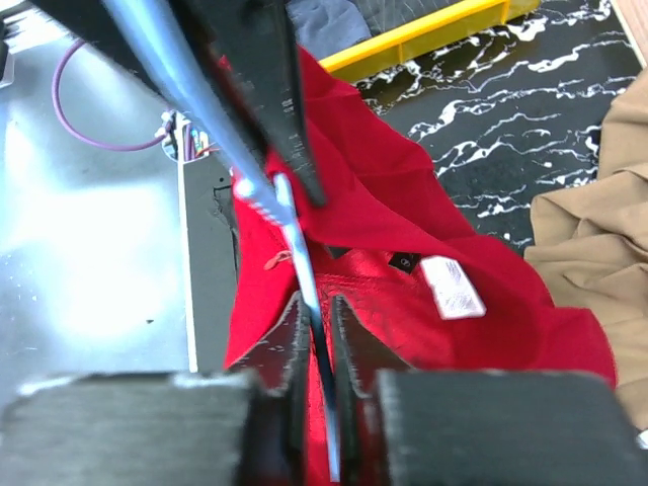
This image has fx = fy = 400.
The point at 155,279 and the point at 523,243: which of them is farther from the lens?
The point at 155,279
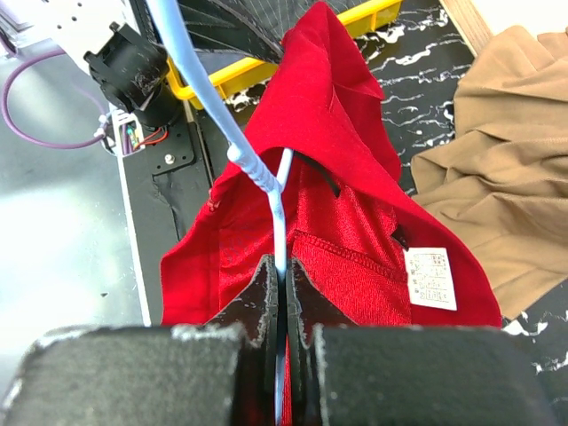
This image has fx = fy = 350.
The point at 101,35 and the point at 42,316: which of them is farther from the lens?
The point at 42,316
